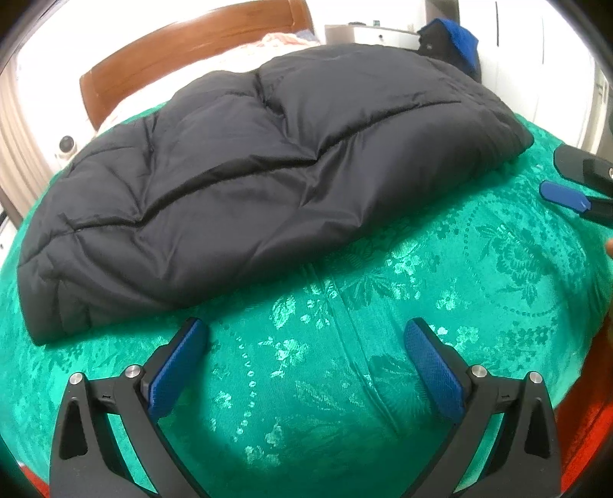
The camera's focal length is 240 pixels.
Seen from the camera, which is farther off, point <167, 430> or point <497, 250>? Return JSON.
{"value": "point <497, 250>"}
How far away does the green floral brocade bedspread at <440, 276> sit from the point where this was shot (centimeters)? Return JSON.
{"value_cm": 11.4}
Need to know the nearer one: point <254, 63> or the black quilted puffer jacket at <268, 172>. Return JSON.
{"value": "black quilted puffer jacket at <268, 172>"}
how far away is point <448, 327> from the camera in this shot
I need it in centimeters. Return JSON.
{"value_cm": 10.0}
